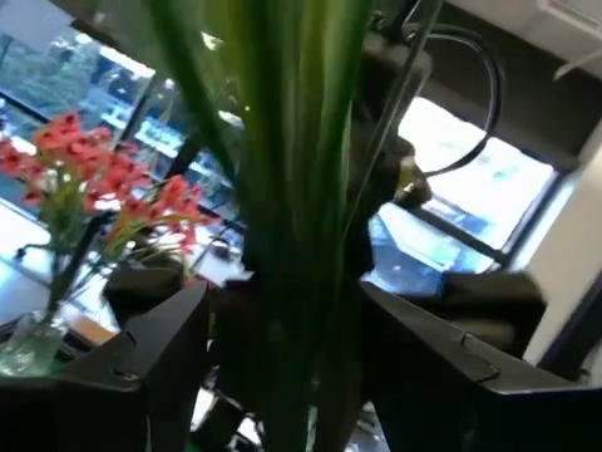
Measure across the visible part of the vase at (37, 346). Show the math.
Real size ~ 6.4 cm
Edges: (12, 334), (54, 355)
Apparent size = sqrt((54 - 12)**2 + (355 - 334)**2) = 47 px
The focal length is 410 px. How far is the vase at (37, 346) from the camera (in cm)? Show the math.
Distance from the camera = focal length * real size / apparent size = 410 * 6.4 / 47 = 55.8 cm
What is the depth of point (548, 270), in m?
2.832
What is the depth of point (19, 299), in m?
2.326
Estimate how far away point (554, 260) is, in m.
2.814
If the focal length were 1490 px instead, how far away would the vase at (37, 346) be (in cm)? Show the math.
Distance from the camera = focal length * real size / apparent size = 1490 * 6.4 / 47 = 202.9 cm
